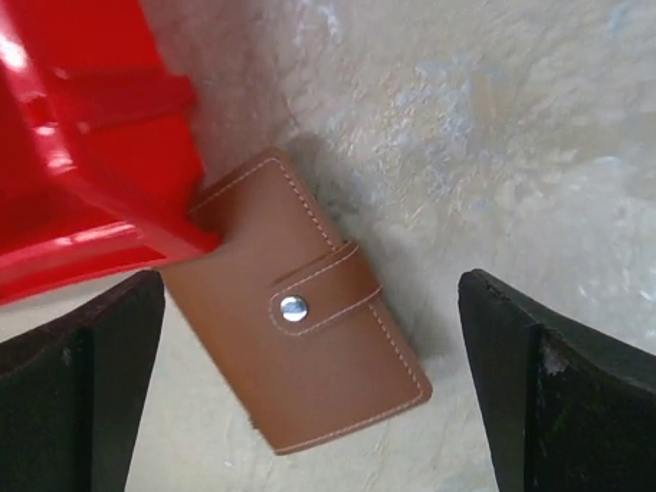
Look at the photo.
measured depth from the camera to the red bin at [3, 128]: 24 centimetres
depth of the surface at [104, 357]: 11 centimetres
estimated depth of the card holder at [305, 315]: 20 centimetres
